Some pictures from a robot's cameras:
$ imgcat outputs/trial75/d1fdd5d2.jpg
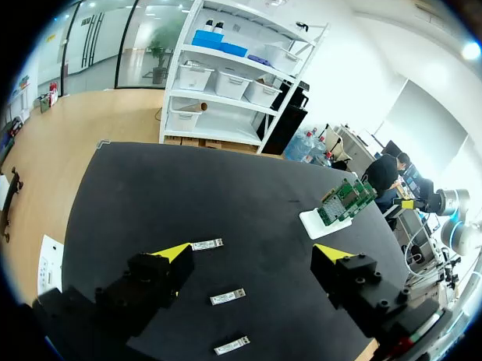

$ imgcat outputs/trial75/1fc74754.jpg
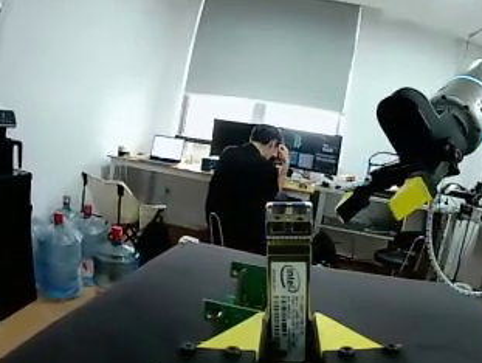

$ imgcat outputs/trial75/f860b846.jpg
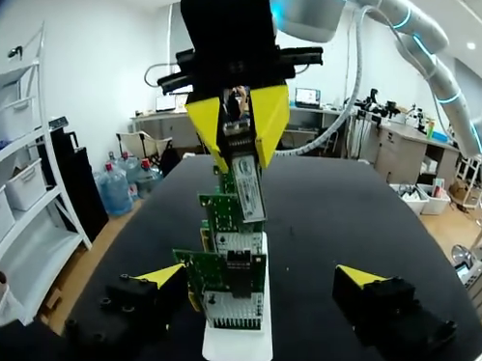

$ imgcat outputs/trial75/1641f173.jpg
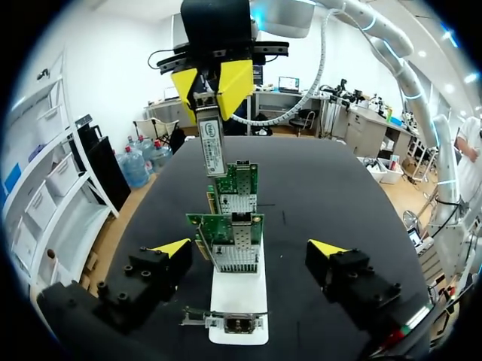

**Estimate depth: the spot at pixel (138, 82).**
Roughly 64.2 inches

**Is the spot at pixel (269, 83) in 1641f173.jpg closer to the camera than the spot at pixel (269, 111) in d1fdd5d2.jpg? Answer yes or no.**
No

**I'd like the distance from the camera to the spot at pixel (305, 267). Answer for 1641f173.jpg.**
Roughly 8.8 inches

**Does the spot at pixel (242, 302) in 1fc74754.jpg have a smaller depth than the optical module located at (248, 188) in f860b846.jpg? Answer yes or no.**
No

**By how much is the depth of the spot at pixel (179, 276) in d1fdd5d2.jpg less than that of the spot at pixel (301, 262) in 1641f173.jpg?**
5.8 inches

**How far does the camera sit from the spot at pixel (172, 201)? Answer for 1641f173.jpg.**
Roughly 13.6 inches

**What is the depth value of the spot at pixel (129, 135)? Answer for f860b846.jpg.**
Roughly 73.4 inches

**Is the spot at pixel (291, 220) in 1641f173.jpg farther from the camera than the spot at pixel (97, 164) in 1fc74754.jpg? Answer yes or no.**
No

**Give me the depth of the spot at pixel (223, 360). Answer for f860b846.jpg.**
Roughly 6.3 inches

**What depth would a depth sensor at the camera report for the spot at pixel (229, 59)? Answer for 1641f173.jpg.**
Roughly 4.4 inches

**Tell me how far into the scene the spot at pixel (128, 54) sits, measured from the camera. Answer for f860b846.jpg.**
Roughly 79.3 inches

